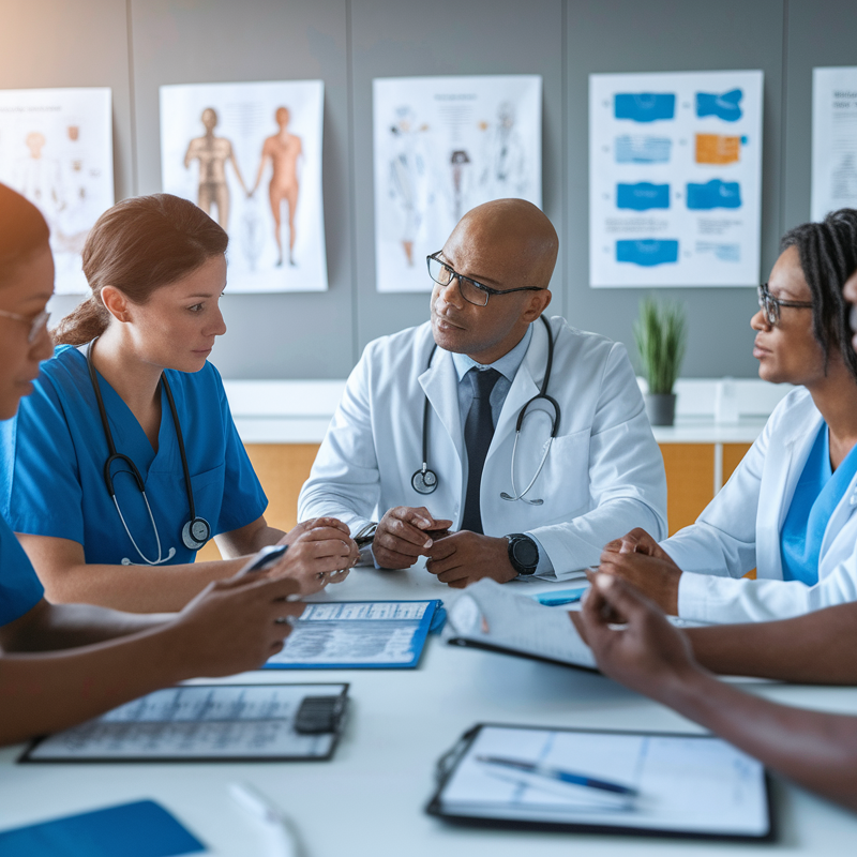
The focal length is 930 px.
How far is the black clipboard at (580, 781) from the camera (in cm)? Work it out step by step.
Opposite edges: (435, 772), (768, 789)
True size across the view ~ 30.3 cm
Apparent size = sqrt((768 - 435)**2 + (789 - 772)**2) = 333 px
Distance from the camera = focal length * true size / apparent size = 930 * 30.3 / 333 = 84.6 cm
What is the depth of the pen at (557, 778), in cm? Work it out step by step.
Opposite edges: (475, 758), (639, 793)
True size across the view ~ 16.6 cm
Apparent size = sqrt((639 - 475)**2 + (793 - 758)**2) = 168 px
Distance from the camera = focal length * true size / apparent size = 930 * 16.6 / 168 = 91.9 cm
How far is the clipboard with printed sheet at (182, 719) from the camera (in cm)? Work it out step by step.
Opposite edges: (36, 740), (337, 740)
True size across the view ~ 34.6 cm
Apparent size = 337 - 36 = 301 px
Distance from the camera = focal length * true size / apparent size = 930 * 34.6 / 301 = 106.9 cm
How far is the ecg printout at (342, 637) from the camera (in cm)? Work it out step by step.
Opposite edges: (265, 667), (440, 603)
True size across the view ~ 28.6 cm
Apparent size = sqrt((440 - 265)**2 + (667 - 603)**2) = 186 px
Distance from the camera = focal length * true size / apparent size = 930 * 28.6 / 186 = 143.0 cm
